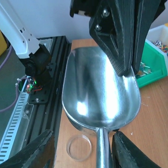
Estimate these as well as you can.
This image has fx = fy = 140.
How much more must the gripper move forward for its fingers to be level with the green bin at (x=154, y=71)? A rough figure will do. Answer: Looking down the gripper's axis, the fingertips are behind the green bin at (x=154, y=71) by 0.36 meters.
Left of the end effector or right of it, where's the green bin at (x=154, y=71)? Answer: From the hand's current position, the green bin at (x=154, y=71) is to the right.
